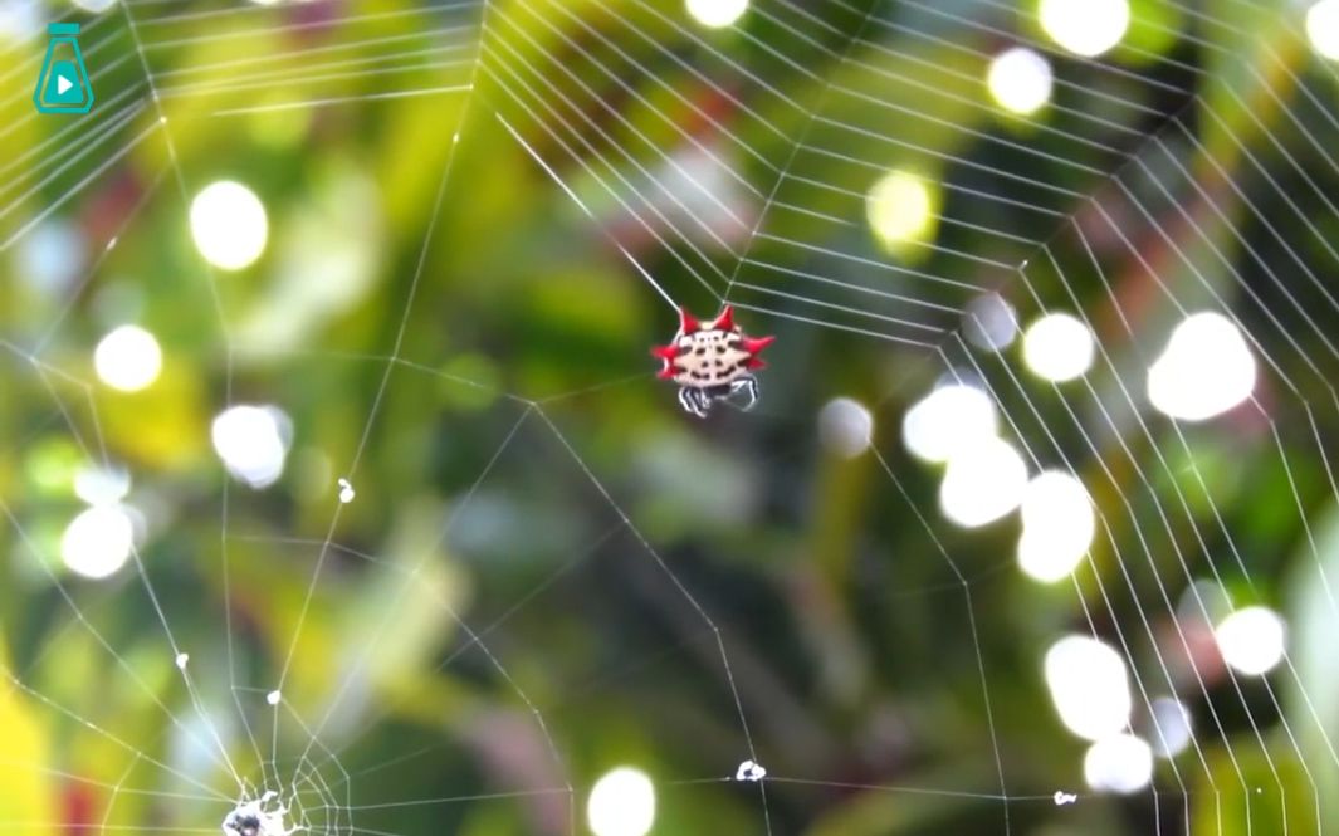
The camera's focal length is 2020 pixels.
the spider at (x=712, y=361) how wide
about 0.011 m

